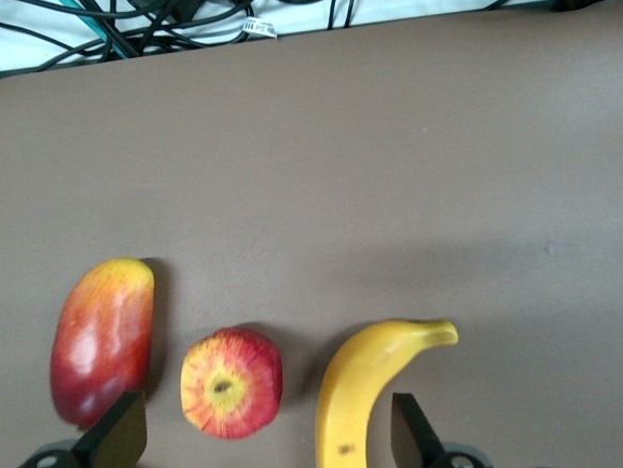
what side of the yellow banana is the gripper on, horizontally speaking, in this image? Left.
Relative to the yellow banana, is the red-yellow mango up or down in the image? Up.
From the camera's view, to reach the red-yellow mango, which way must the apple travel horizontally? Left.
